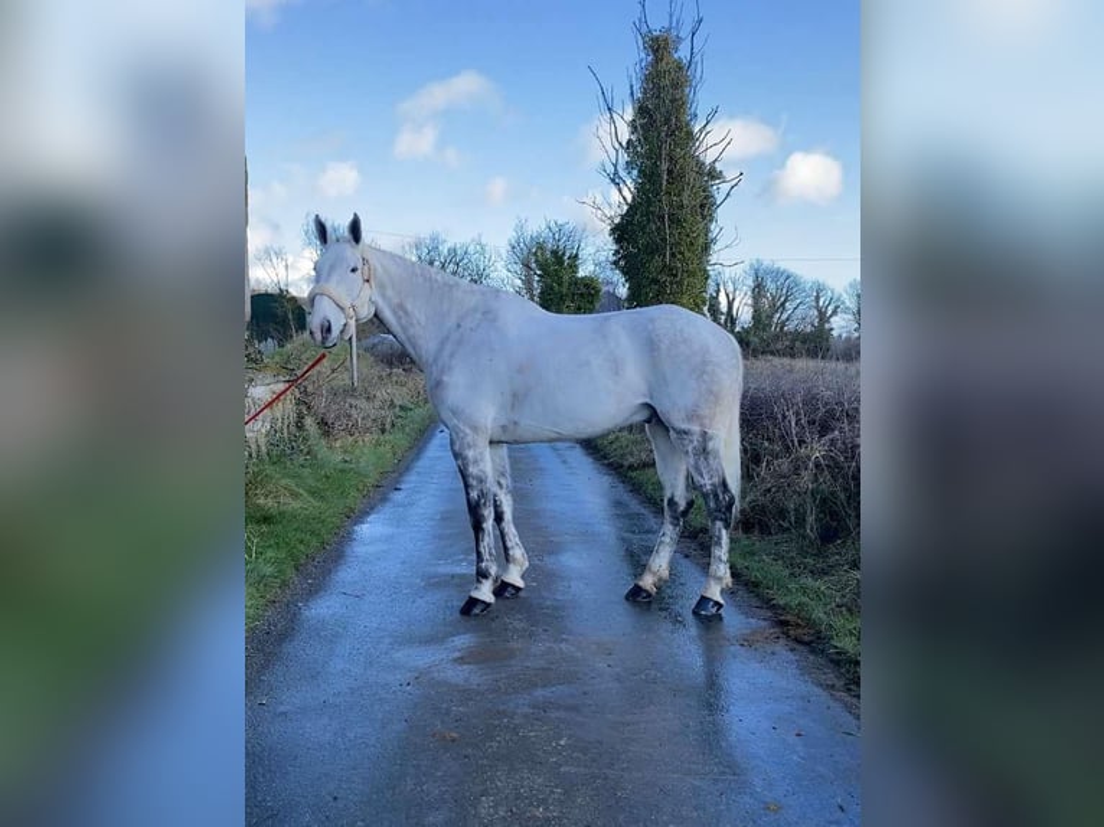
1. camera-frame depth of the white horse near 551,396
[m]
Looks like 4.672 metres.
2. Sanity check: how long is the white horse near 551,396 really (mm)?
That's around 2246 millimetres.
